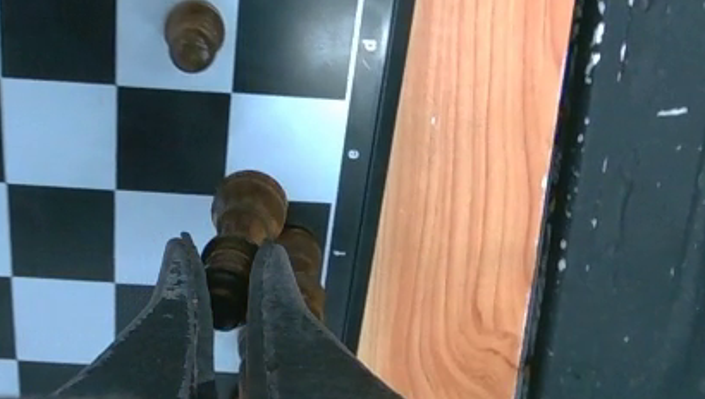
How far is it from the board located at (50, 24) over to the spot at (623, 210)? Roughly 18.7 centimeters
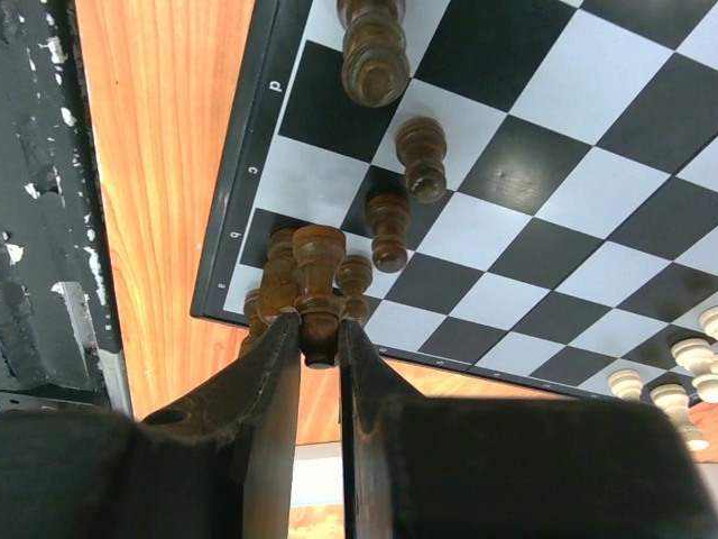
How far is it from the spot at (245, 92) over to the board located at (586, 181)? Roughly 11.5 centimeters
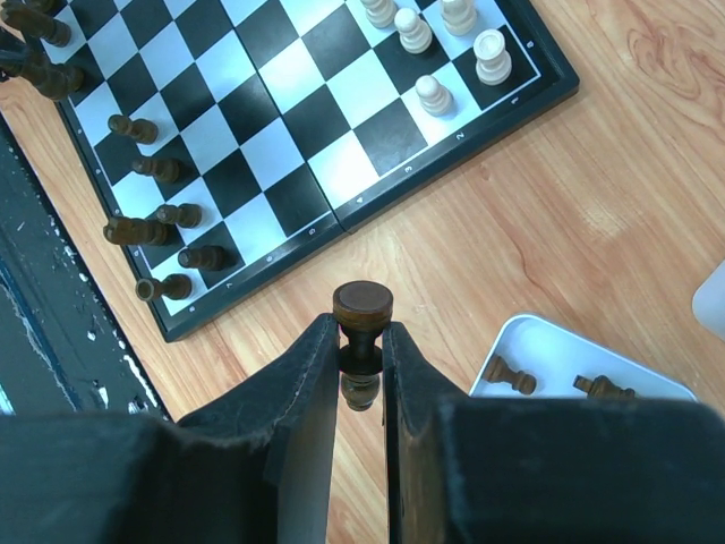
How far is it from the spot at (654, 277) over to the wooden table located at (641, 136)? Roughly 7.0 centimeters
